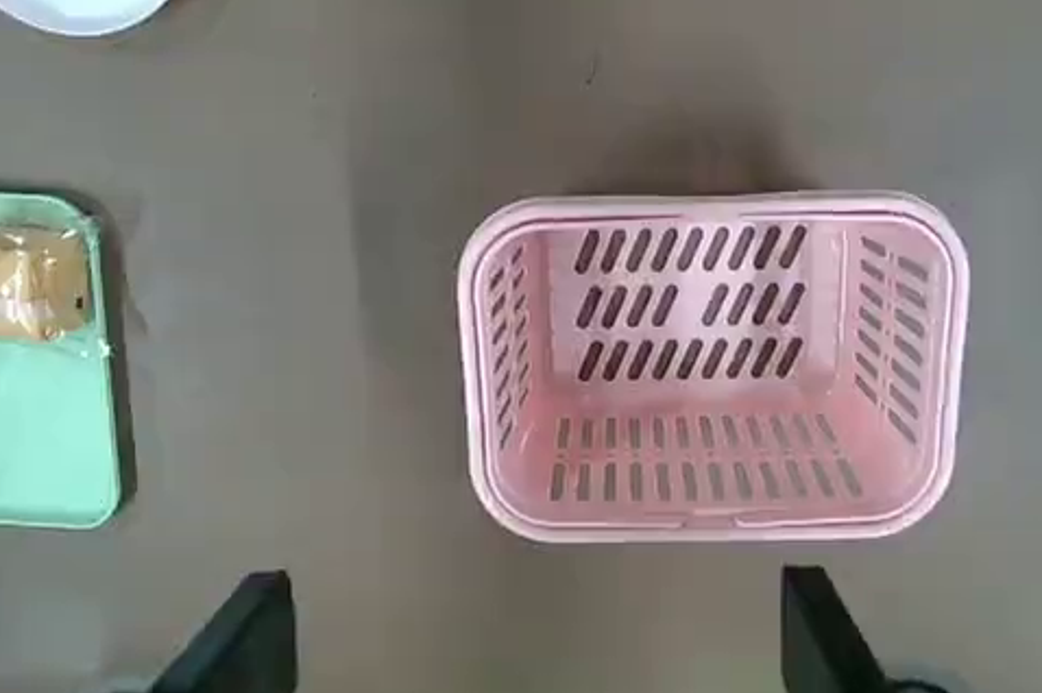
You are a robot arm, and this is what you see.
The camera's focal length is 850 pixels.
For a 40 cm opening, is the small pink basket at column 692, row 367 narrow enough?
yes

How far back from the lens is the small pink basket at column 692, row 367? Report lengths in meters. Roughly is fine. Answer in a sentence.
The distance from the camera to the small pink basket at column 692, row 367 is 0.62 m.

